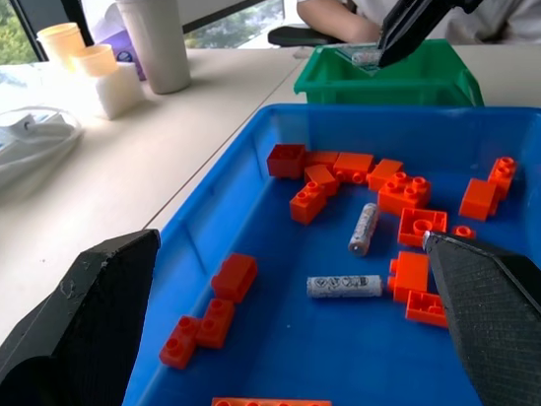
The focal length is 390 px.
Q1. Farther one, the light shirt at pixel (494, 11) or the spot at pixel (528, 170)?
A1. Looks like the light shirt at pixel (494, 11).

Q2. Farther one, the spot at pixel (323, 244) or the spot at pixel (376, 338)?
A2. Looks like the spot at pixel (323, 244).

Q3. Farther one, the spot at pixel (458, 312) or the spot at pixel (147, 17)?
A3. Looks like the spot at pixel (147, 17).

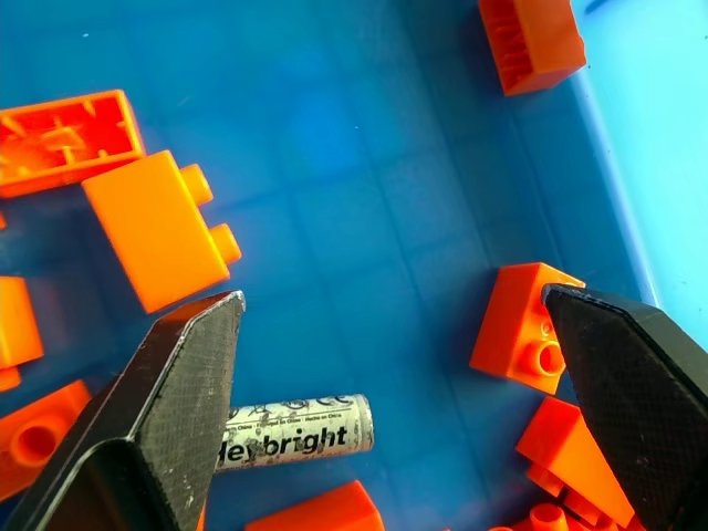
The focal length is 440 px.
Q4. Farther one, the battery at pixel (297, 428) or the spot at pixel (517, 194)?
A4. Looks like the spot at pixel (517, 194).

Q5. Farther one, the spot at pixel (193, 237) or the spot at pixel (465, 475)?
A5. Looks like the spot at pixel (465, 475).

Q6. Farther one, the spot at pixel (608, 152) or the spot at pixel (360, 404)?
A6. Looks like the spot at pixel (608, 152).

